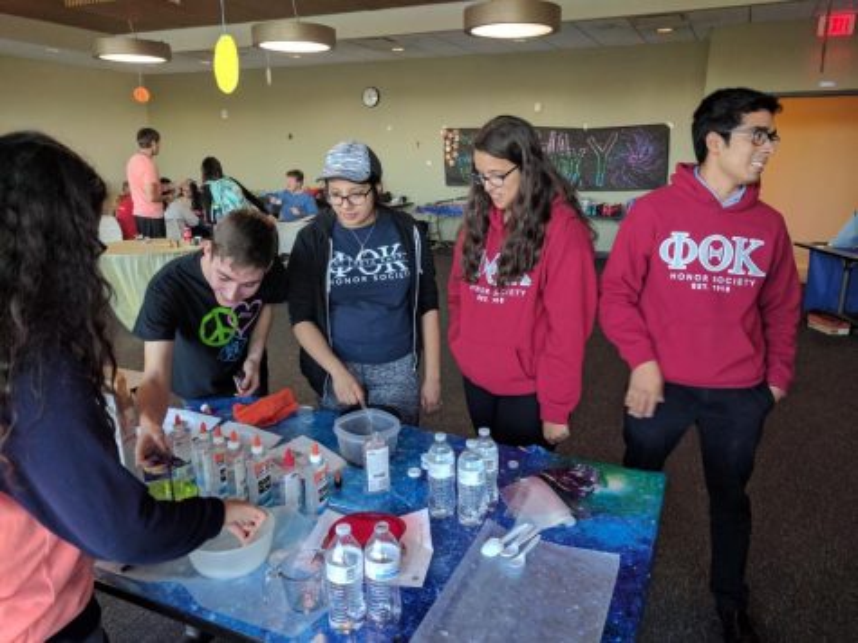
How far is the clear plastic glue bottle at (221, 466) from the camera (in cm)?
137.3
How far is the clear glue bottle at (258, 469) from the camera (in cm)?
134.4
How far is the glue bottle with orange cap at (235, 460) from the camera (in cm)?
136.0
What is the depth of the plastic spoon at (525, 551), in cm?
112.9
